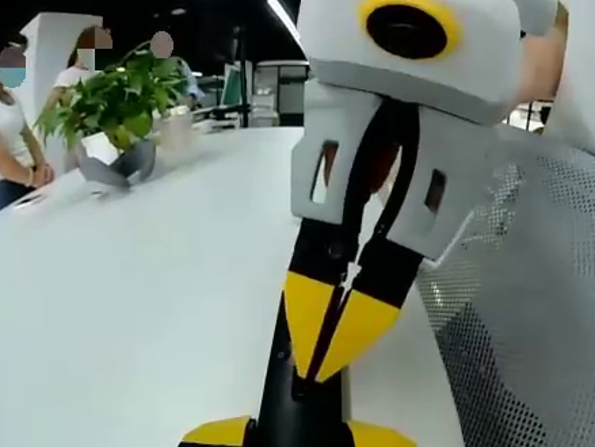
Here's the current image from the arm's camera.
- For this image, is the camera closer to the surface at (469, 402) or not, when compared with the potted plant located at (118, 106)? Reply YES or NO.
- YES
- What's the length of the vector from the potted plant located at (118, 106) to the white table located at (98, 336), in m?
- Best guess: 0.515 m.
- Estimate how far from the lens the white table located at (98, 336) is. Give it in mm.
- It's 157 mm away.
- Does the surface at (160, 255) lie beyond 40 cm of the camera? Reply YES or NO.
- NO
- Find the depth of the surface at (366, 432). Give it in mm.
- 80 mm, roughly.
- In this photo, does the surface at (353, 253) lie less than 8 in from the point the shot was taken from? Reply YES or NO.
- YES
